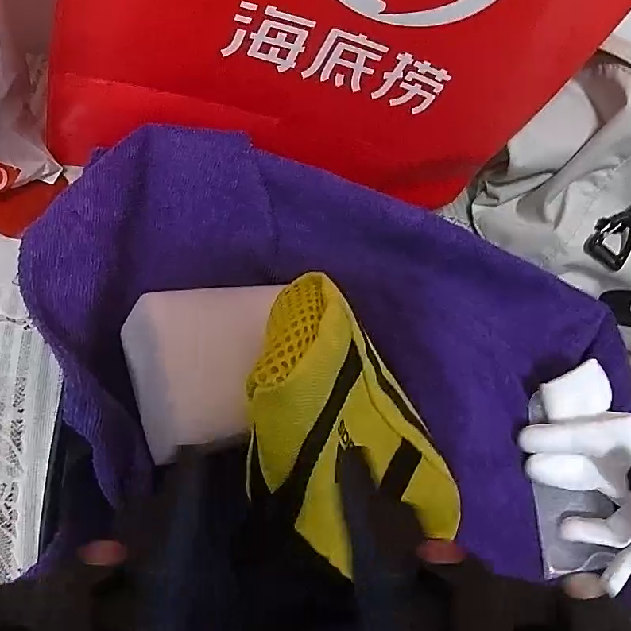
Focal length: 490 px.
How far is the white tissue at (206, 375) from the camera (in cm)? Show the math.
Real size ~ 5.0 cm
Edge pixels: (200, 289), (211, 442)
Size in pixels = sqrt((211 - 200)**2 + (442 - 289)**2) = 153 px
Depth = focal length * real size / size in pixels = 490 * 5.0 / 153 = 16.0 cm
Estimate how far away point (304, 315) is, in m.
0.137
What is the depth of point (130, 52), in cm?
16.1
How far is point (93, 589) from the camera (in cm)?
6.9
